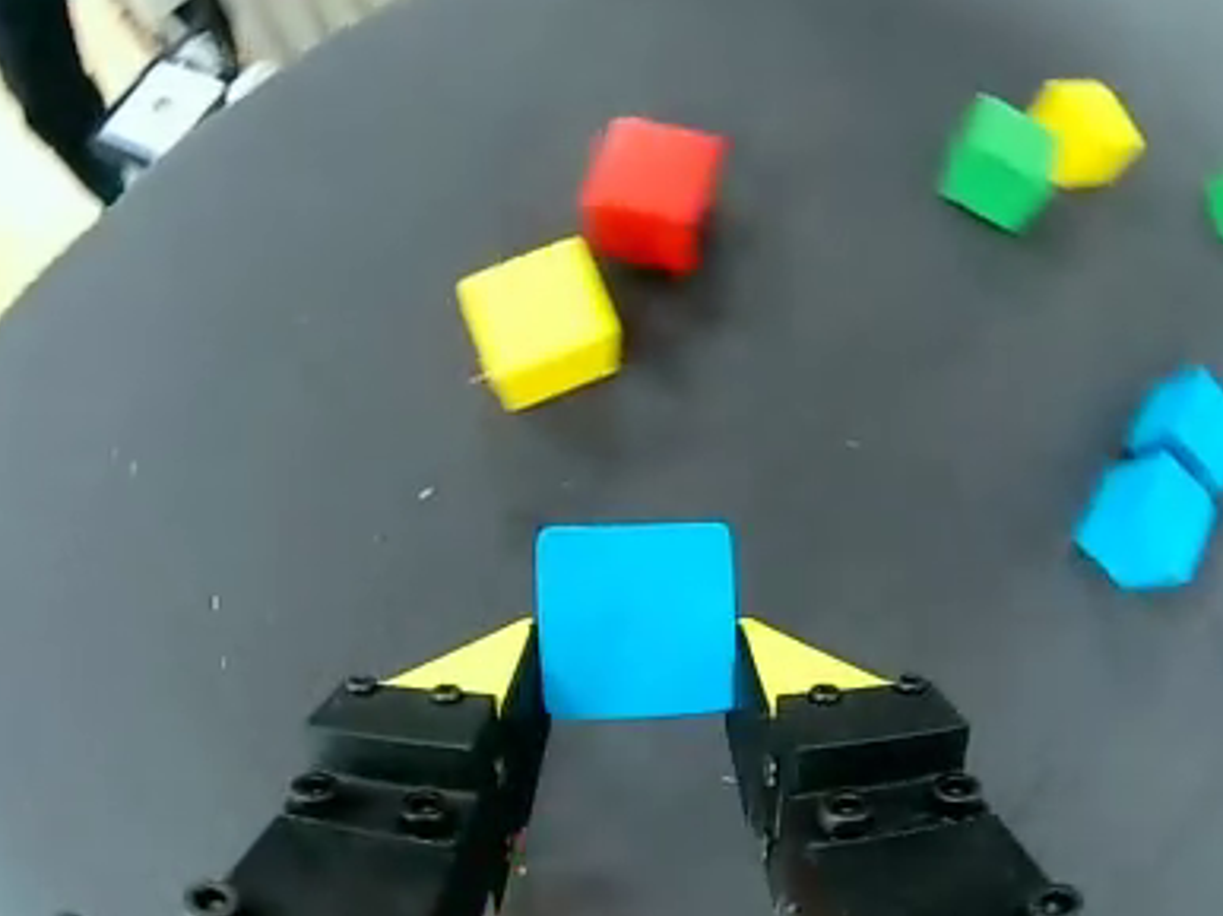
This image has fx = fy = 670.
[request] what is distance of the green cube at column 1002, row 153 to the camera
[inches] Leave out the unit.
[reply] 7.3
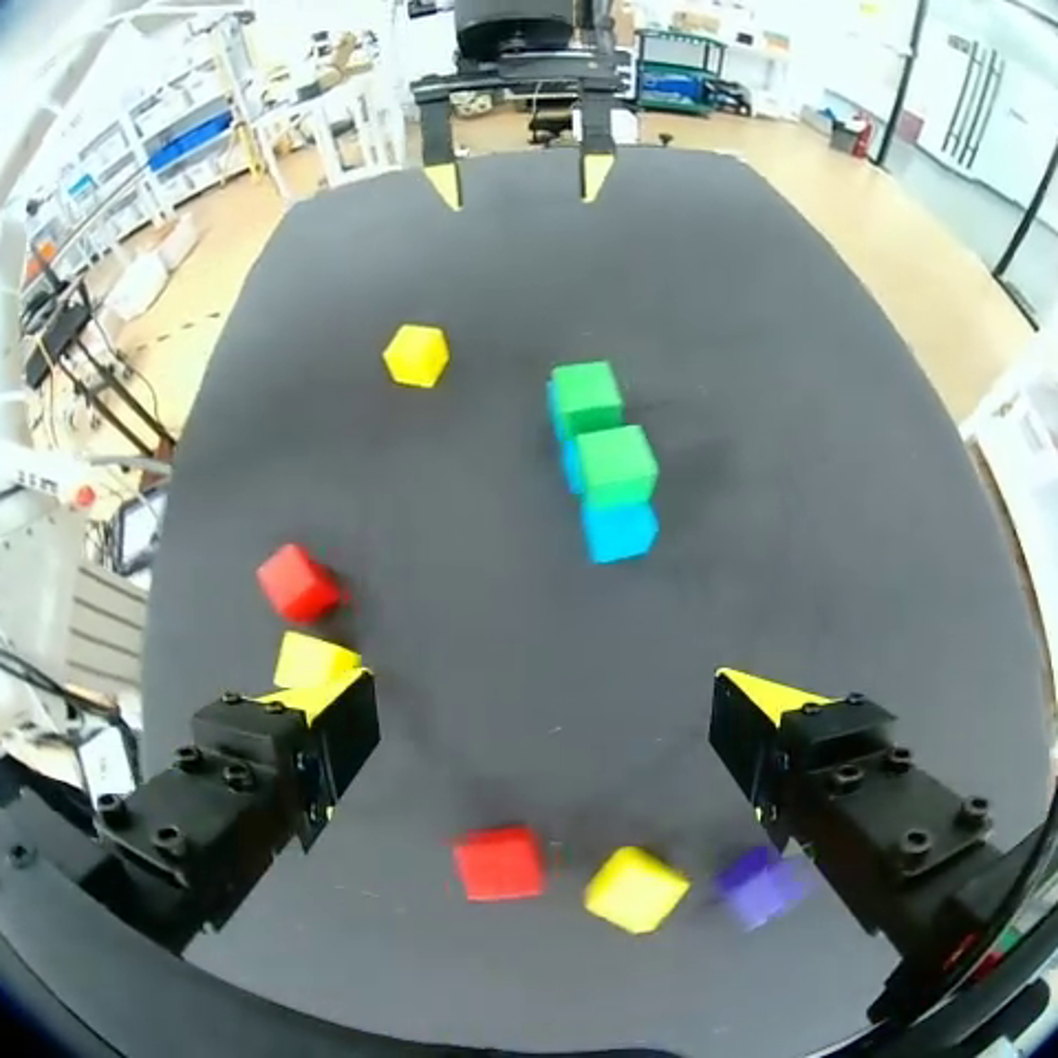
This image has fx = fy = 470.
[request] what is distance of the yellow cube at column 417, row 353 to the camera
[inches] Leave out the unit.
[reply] 11.4
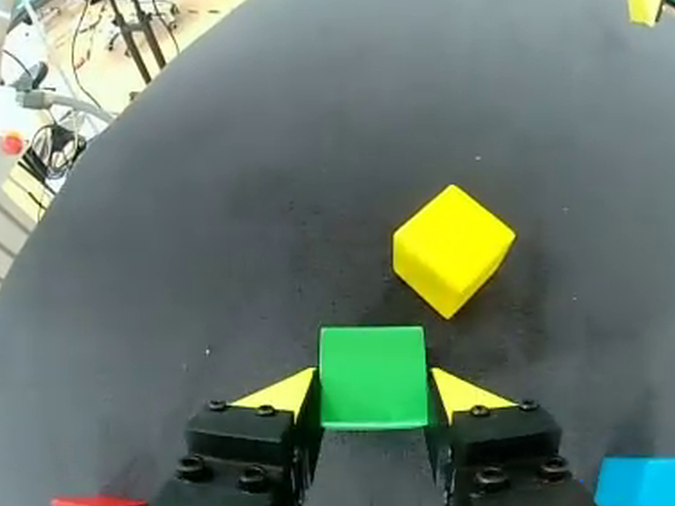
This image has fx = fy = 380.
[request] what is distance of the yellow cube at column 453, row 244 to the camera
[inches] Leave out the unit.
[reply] 4.8
